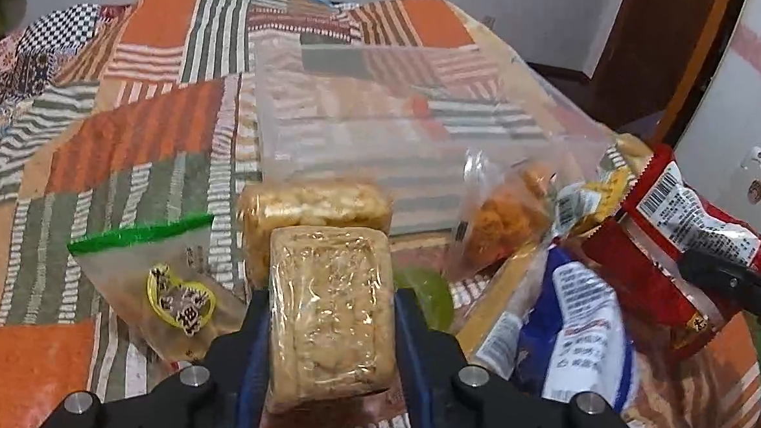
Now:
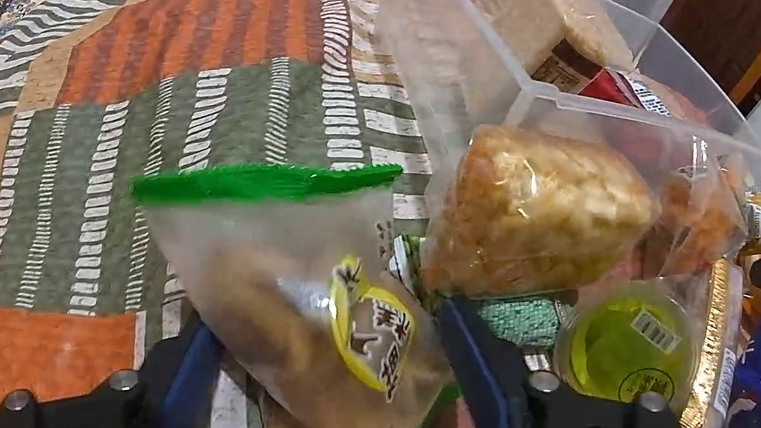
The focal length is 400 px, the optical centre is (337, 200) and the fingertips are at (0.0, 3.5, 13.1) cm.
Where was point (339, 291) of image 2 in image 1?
[152, 280]
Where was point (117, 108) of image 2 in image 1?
[85, 195]
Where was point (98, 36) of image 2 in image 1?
[70, 144]
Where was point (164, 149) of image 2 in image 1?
[112, 219]
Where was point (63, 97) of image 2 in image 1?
[49, 189]
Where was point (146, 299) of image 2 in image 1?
[100, 307]
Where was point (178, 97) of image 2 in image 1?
[120, 185]
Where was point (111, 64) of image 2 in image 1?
[79, 164]
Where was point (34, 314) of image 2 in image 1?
[35, 327]
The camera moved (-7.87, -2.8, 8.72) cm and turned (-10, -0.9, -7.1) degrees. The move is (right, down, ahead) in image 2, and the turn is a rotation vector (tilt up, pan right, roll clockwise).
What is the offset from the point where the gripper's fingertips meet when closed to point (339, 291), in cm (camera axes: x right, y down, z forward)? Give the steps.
Match in image 1: (152, 280)
Lens distortion: too large to triangulate
Estimated depth ≈ 8.9 cm
Right of the camera = (x - centre x) × depth / focal length = (339 - 337) × 8.9 / 400 = 0.0 cm
Down from the camera = (y - centre y) × depth / focal length = (291 - 200) × 8.9 / 400 = 2.0 cm
Offset = (right, down, depth) - fingertips = (0.0, 2.0, 8.9) - (0.0, 3.5, 13.1) = (0.0, -1.5, -4.2) cm
Between the fingers? no
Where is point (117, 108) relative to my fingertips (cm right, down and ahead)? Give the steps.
Match in image 1: (85, 195)
Lens distortion: too large to triangulate
Estimated depth ≈ 19.9 cm
Right of the camera ≈ -12.6 cm
Down from the camera ≈ -5.2 cm
Offset = (right, down, depth) - fingertips = (-12.6, -5.2, 19.9) - (0.0, 3.5, 13.1) = (-12.6, -8.7, 6.8) cm
Between the fingers? no
